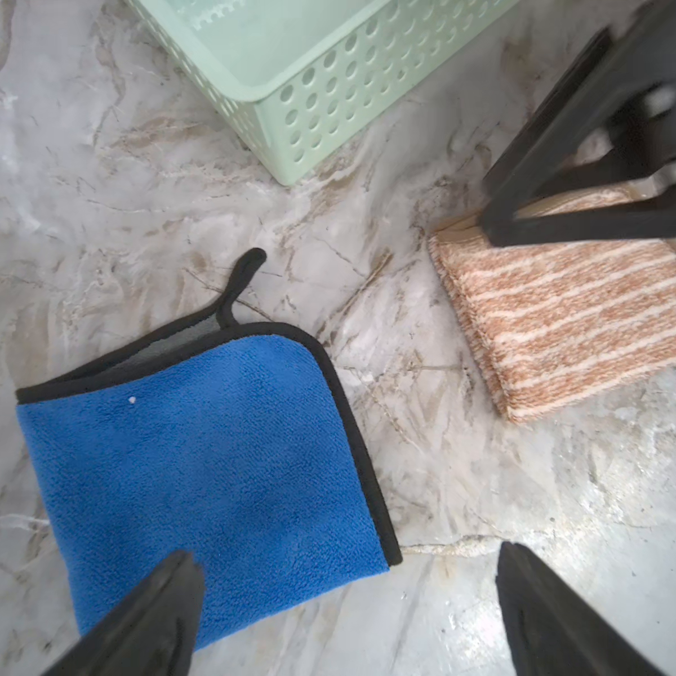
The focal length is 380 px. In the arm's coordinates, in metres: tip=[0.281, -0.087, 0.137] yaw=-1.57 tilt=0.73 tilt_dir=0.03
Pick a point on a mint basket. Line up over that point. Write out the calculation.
Mint basket: at (341, 87)
Spot straight below the gripper: (358, 505)
Offset right in the picture ≈ -0.007 m
Offset up in the picture ≈ 0.209 m
Picture right, in the arm's axes = (cos(yaw), sin(yaw)) = (cos(-1.57), sin(-1.57)) = (0.001, -1.000)
Picture up, in the arm's axes = (-sin(yaw), cos(yaw)) = (1.000, 0.001)
Move = offset right * picture right + offset up * picture up = -0.007 * (0.001, -1.000) + 0.209 * (1.000, 0.001) = (0.209, 0.007) m
Target = tip + move = (0.281, -0.087) + (0.209, 0.007) = (0.490, -0.080) m
Length of the move = sqrt(0.209^2 + 0.007^2) = 0.209 m
Lined up to begin with (within 0.02 m)? 0.209 >= 0.02, so no
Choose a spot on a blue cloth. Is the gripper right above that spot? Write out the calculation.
Blue cloth: at (212, 469)
Spot straight below the gripper: (358, 505)
Offset right in the picture ≈ -0.078 m
Offset up in the picture ≈ 0.017 m
Picture right, in the arm's axes = (cos(yaw), sin(yaw)) = (cos(-1.57), sin(-1.57)) = (0.001, -1.000)
Picture up, in the arm's axes = (-sin(yaw), cos(yaw)) = (1.000, 0.001)
Move = offset right * picture right + offset up * picture up = -0.078 * (0.001, -1.000) + 0.017 * (1.000, 0.001) = (0.017, 0.078) m
Target = tip + move = (0.281, -0.087) + (0.017, 0.078) = (0.298, -0.009) m
Length of the move = sqrt(0.017^2 + 0.078^2) = 0.080 m
Lined up (within 0.02 m)? 0.080 >= 0.02, so no
